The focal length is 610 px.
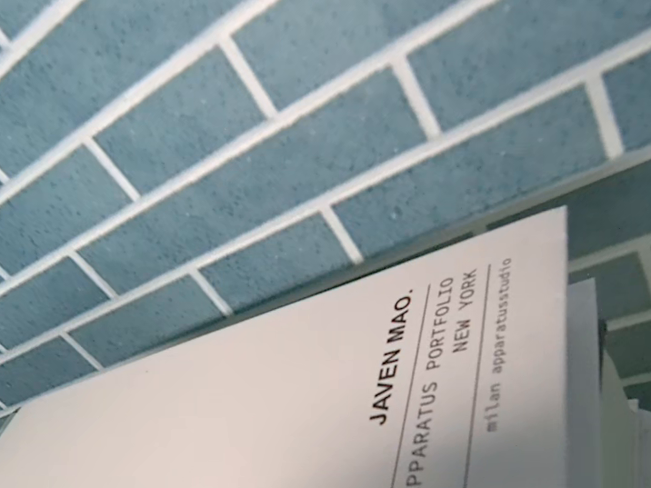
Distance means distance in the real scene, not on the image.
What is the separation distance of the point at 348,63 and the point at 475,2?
0.053 meters

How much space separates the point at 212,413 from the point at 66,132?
182 millimetres

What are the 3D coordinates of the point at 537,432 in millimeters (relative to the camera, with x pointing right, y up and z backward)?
(43, -36, -119)

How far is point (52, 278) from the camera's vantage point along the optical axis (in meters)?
0.385

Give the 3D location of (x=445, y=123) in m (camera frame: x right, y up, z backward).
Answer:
(0.052, 0.045, -0.278)

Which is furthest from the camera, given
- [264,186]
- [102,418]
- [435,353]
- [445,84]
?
[264,186]

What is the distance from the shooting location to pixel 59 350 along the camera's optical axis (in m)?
0.428

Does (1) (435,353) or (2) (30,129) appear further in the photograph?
(2) (30,129)

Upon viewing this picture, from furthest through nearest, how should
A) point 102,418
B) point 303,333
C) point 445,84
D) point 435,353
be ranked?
point 445,84 > point 102,418 > point 303,333 > point 435,353

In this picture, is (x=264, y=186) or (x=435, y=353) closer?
(x=435, y=353)

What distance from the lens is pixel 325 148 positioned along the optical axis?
29.7 cm

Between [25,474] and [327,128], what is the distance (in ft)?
0.634

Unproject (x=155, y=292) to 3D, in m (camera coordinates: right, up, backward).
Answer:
(-0.103, -0.030, -0.374)

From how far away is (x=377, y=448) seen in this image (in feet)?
0.471

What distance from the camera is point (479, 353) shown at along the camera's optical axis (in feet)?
0.486

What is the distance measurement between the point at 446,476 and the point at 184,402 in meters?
0.120

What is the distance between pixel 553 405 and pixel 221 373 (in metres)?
0.124

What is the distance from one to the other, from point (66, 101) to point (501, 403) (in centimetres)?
25.9

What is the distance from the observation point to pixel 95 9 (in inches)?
11.16

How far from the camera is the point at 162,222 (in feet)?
1.120

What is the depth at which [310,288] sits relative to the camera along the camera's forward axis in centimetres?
34.7

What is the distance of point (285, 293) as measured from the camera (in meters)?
0.353

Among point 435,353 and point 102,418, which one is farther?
point 102,418
